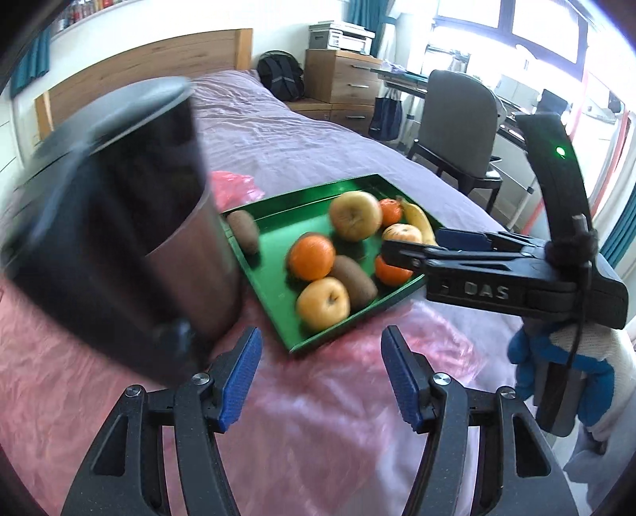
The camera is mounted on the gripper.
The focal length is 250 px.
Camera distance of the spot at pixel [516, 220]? About 47.4 inches.
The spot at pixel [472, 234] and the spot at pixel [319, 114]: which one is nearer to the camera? The spot at pixel [472, 234].
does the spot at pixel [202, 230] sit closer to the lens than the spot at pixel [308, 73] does Yes.
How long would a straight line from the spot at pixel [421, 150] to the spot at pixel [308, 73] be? About 44.1 inches.
